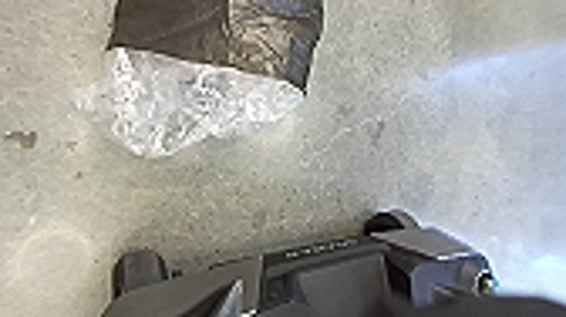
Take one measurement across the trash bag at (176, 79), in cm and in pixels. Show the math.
Actual size ≈ 28.7 cm
Opposite edges: (106, 79), (304, 79)
Apparent size = 304 - 106 = 198 px
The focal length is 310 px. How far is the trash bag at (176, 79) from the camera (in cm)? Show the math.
Depth = focal length × actual size / apparent size = 310 × 28.7 / 198 = 44.9 cm
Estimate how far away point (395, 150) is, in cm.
87.2
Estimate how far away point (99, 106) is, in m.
0.450
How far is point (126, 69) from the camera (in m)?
0.440
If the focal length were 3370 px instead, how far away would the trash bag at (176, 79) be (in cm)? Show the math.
Depth = focal length × actual size / apparent size = 3370 × 28.7 / 198 = 488.5 cm
